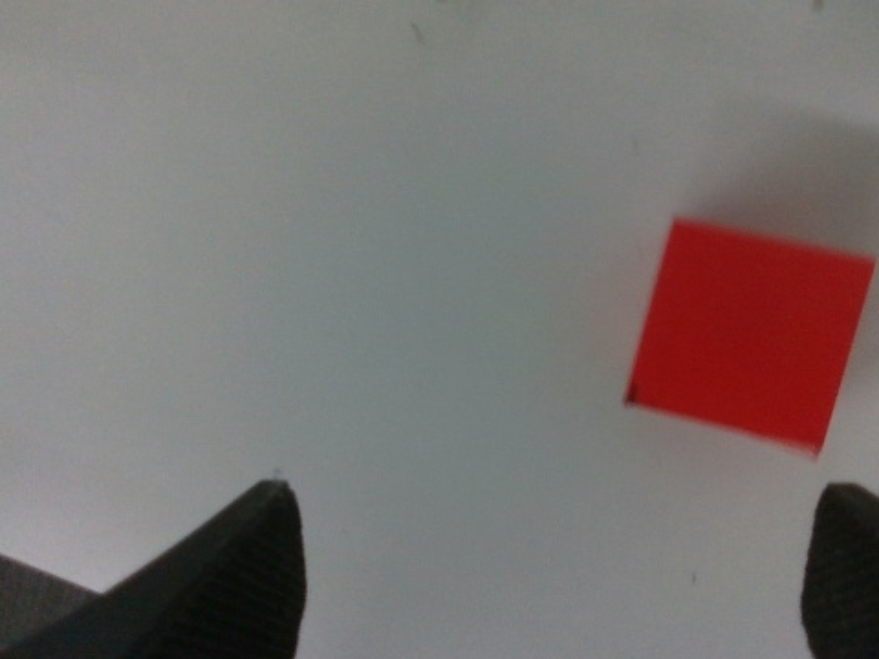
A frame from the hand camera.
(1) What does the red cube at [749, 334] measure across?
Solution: Somewhere near 48mm.
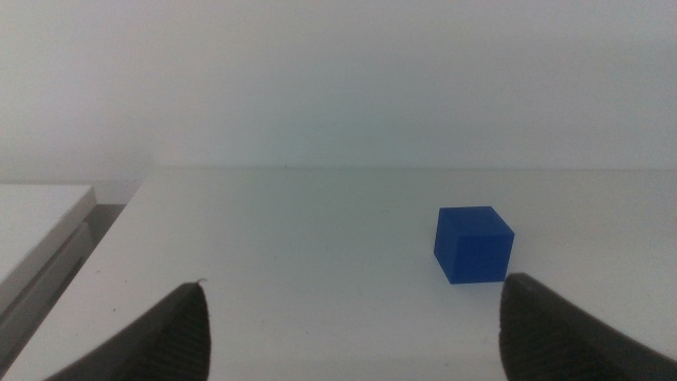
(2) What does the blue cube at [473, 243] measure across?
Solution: Somewhere near 69mm.
